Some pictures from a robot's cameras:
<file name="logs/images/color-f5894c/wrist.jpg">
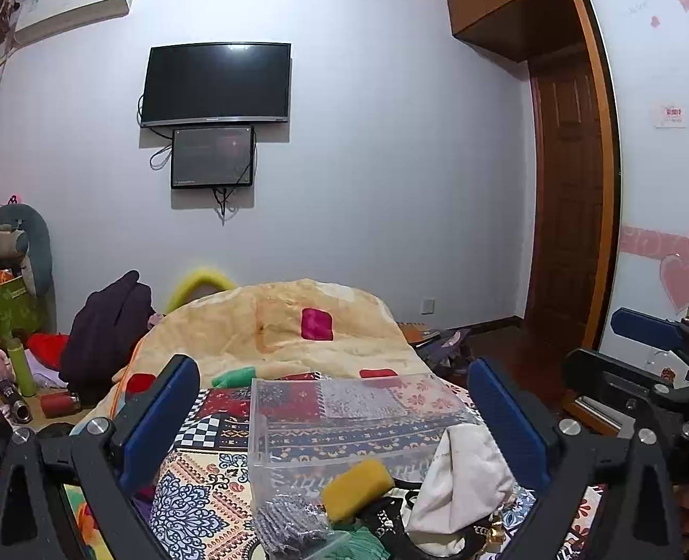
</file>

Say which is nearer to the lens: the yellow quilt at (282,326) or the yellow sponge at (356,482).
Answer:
The yellow sponge is closest.
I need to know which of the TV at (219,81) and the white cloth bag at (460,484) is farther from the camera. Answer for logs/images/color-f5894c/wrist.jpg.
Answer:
The TV is the farther one.
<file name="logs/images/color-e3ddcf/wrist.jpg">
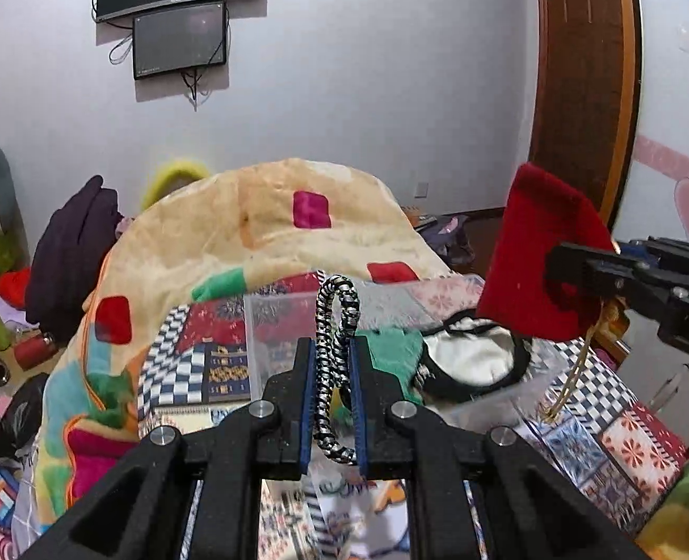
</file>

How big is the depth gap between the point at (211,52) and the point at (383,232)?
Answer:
0.242 m behind.
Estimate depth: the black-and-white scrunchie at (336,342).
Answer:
It's 0.120 m away.
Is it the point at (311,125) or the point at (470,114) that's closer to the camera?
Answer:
The point at (311,125) is closest.
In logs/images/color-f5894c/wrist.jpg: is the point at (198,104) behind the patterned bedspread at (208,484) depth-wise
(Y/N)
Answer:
Y
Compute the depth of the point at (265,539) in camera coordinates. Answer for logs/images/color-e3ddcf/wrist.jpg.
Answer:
Roughly 0.166 m from the viewpoint.
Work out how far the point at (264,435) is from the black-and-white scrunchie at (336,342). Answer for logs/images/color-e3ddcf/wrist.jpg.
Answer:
I get 0.051 m.
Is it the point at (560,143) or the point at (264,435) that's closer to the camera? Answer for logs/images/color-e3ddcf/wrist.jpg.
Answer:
I'd say the point at (264,435).
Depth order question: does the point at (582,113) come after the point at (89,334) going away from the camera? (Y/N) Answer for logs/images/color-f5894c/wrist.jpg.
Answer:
Y
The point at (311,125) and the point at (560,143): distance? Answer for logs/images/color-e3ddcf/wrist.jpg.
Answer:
~1.568 m
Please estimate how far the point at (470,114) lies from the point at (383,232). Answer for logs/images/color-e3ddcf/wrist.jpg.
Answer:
The distance is about 1.439 m.
